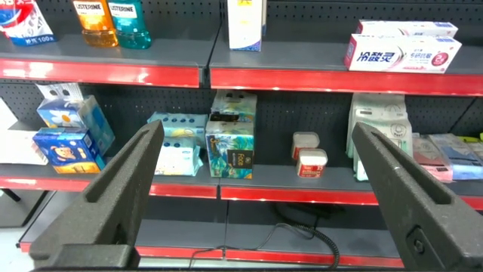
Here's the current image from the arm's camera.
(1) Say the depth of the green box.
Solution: About 0.668 m
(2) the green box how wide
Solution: About 0.130 m
